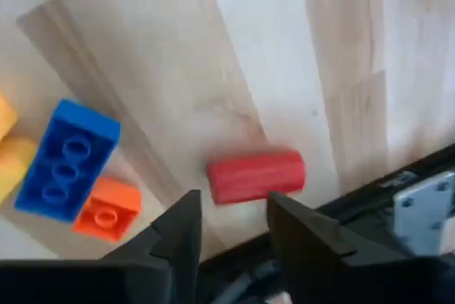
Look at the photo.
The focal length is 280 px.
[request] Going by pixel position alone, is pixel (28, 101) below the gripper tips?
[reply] no
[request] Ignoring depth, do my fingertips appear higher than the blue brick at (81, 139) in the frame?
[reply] no
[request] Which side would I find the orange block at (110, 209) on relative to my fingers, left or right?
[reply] left
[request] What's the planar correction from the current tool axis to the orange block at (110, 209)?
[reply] 7.1 cm to the left / 3.3 cm down
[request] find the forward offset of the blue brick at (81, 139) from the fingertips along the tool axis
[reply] 3.3 cm
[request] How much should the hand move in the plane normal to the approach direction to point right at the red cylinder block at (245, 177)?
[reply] 1.2 cm to the right / 2.1 cm down
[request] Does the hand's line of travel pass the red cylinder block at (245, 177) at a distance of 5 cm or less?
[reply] yes
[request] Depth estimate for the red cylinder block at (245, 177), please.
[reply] 17.9 cm
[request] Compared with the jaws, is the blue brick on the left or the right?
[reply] left
